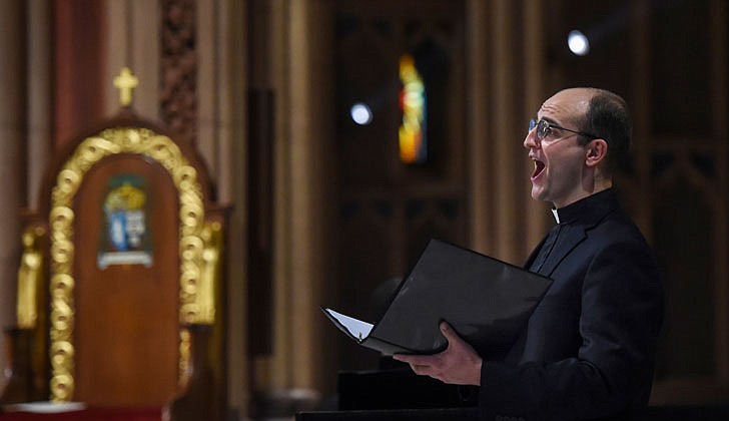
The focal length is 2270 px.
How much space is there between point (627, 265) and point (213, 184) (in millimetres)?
7017

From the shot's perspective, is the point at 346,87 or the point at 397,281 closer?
the point at 397,281

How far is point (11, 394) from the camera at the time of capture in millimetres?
10266

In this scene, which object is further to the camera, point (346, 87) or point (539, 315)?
point (346, 87)

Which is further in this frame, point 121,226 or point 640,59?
point 640,59

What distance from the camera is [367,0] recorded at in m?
13.4

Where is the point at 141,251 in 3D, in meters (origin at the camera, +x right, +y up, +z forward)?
(-1.06, -0.19, 10.73)

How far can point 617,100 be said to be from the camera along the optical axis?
165 inches

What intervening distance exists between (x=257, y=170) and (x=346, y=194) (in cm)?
110

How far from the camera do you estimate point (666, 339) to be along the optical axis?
13305 millimetres

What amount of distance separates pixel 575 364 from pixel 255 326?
339 inches

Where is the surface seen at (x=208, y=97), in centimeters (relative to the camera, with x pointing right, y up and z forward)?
(-82, 59, 1194)

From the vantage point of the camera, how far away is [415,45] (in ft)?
44.3

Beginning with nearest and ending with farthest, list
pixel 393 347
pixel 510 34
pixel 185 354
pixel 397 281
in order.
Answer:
pixel 393 347 → pixel 397 281 → pixel 185 354 → pixel 510 34

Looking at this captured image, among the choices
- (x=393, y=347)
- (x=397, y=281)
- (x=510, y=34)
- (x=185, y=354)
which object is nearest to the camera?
(x=393, y=347)

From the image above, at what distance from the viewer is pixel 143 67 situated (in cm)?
1198

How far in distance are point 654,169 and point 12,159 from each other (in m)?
3.85

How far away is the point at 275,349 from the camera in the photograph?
40.7 ft

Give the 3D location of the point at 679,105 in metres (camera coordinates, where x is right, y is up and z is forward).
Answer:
(1.88, 0.63, 13.54)

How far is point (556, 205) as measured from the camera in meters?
4.40

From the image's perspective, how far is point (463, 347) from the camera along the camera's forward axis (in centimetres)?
393

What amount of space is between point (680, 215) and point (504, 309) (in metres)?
9.70

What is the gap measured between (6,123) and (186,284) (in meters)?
1.79
